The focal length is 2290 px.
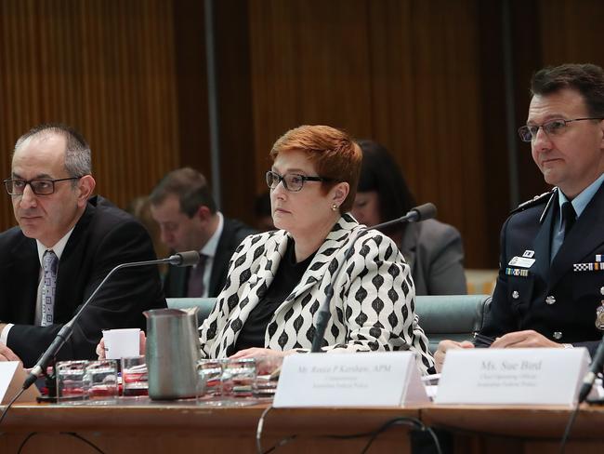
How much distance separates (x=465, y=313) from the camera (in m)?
7.71

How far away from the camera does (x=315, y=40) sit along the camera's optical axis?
16.3m

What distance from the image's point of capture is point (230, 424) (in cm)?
480

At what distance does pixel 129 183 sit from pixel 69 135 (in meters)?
6.91

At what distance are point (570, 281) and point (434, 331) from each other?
5.19ft

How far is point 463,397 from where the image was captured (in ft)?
14.7

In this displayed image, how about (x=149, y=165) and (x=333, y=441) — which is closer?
(x=333, y=441)

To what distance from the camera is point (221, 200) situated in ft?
51.2

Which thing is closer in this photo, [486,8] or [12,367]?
[12,367]

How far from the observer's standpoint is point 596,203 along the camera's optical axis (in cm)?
645

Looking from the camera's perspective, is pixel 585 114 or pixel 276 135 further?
pixel 276 135

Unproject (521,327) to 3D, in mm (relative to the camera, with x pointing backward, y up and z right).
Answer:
(-6648, -292, 637)

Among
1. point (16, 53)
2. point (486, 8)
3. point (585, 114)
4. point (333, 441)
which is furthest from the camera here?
point (486, 8)

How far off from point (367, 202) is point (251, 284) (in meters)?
2.77

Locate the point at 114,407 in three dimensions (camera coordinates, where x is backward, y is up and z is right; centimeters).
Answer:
(-505, -40, -41)

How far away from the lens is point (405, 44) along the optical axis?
1697 centimetres

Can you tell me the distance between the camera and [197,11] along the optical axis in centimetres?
1544

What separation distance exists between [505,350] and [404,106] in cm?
1257

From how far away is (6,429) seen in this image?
5387 mm

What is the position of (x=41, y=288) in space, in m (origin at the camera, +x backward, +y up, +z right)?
(-8.09, -0.22, -0.92)

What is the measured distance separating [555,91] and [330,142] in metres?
0.84

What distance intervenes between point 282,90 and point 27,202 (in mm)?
8290

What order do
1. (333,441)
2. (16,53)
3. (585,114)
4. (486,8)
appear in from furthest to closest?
(486,8) > (16,53) > (585,114) > (333,441)
